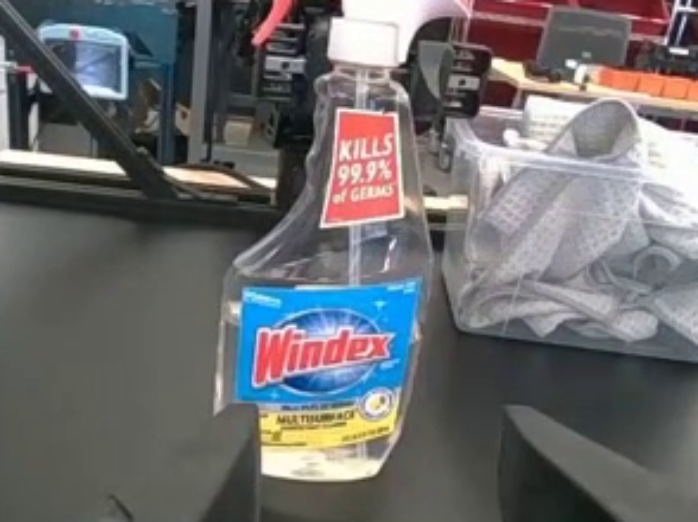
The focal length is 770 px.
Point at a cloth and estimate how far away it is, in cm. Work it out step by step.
Location: (601, 233)
Edges: (595, 338), (623, 103)
Size in the image = sqrt((623 - 595)**2 + (338 - 103)**2) = 237 px
Real size ~ 18.1 cm
Depth = focal length * real size / size in the image = 770 * 18.1 / 237 = 58.8 cm
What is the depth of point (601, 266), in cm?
57.6
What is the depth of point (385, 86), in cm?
33.7
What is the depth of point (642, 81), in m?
3.125
